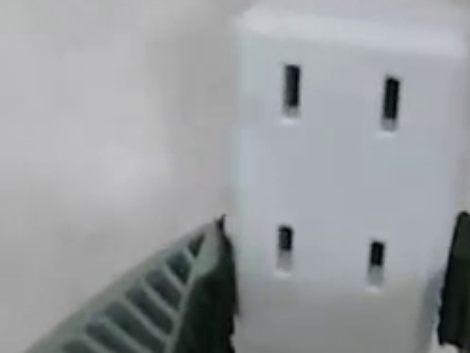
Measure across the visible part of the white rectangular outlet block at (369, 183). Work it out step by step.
Real size ≈ 2.9 cm
Opposite edges: (230, 173), (462, 191)
Size in the image = √((462 - 230)² + (191 - 173)²) = 233 px
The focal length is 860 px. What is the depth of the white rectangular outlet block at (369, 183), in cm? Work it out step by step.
Depth = focal length · real size / size in the image = 860 · 2.9 / 233 = 10.7 cm
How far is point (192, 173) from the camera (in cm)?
11.8
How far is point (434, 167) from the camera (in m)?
0.106
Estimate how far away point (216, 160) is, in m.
0.118
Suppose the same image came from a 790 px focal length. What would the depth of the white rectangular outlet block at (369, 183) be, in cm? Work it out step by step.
Depth = focal length · real size / size in the image = 790 · 2.9 / 233 = 9.8 cm
